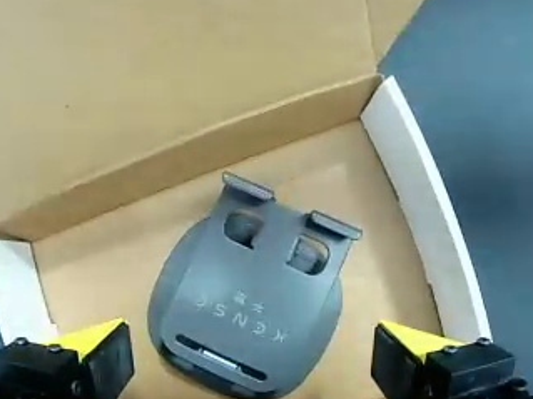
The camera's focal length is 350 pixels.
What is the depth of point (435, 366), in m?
0.066
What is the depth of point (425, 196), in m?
0.127
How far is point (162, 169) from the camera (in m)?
0.145
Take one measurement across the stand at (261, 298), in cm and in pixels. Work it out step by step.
Real size ≈ 8.0 cm
Edge pixels: (168, 257), (334, 331)
Size in pixels = √((334 - 168)² + (331 - 257)²) = 182 px
